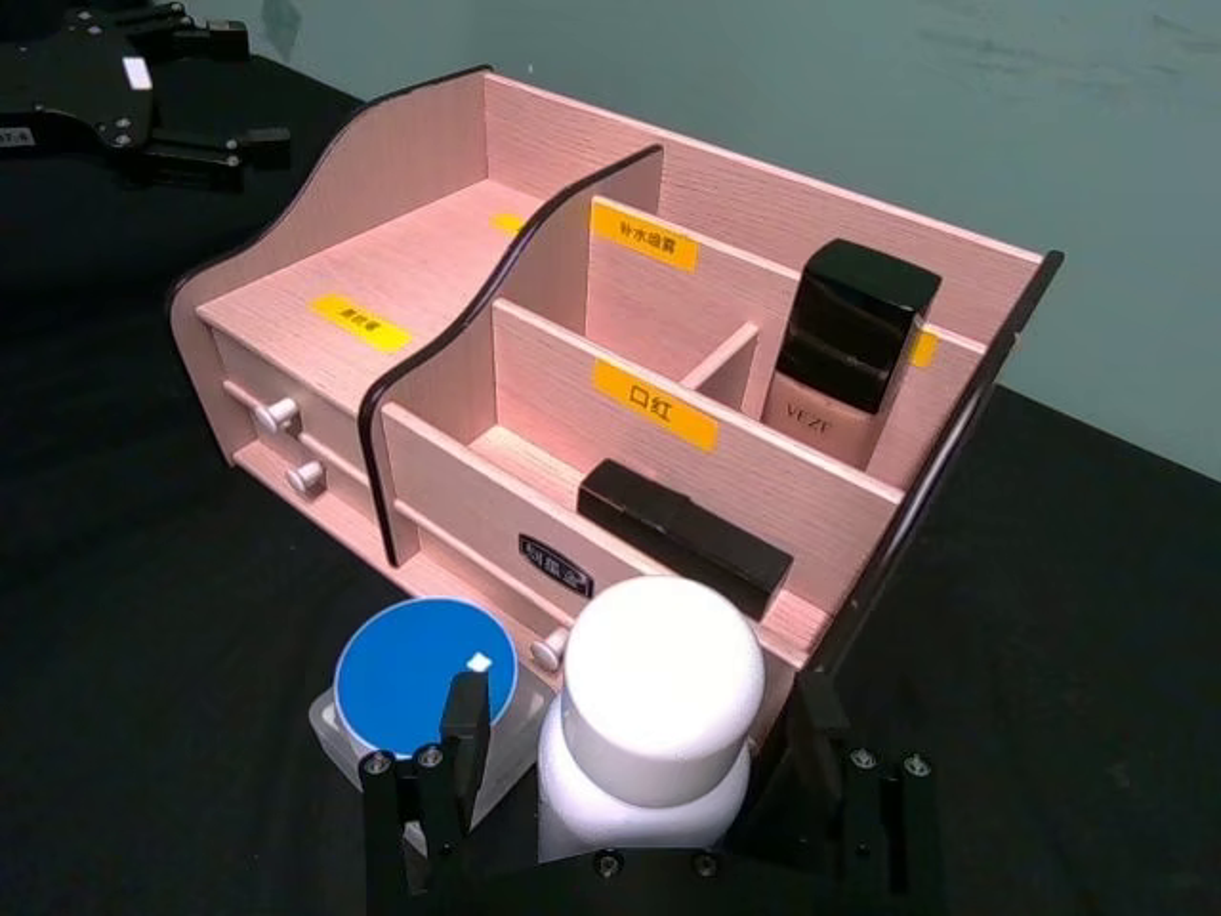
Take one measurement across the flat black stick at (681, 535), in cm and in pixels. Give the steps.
Physical span: about 7.7 cm
Endpoints: (583, 479), (777, 590)
Span in pixels = sqrt((777 - 583)^2 + (590 - 479)^2) = 224 px
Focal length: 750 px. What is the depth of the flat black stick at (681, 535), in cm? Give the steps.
Depth = focal length * physical span / span in pixels = 750 * 7.7 / 224 = 25.8 cm
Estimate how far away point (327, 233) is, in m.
0.336
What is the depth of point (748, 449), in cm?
23.8
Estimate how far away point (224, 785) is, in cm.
24.6
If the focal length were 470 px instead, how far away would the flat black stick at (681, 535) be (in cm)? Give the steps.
Depth = focal length * physical span / span in pixels = 470 * 7.7 / 224 = 16.2 cm
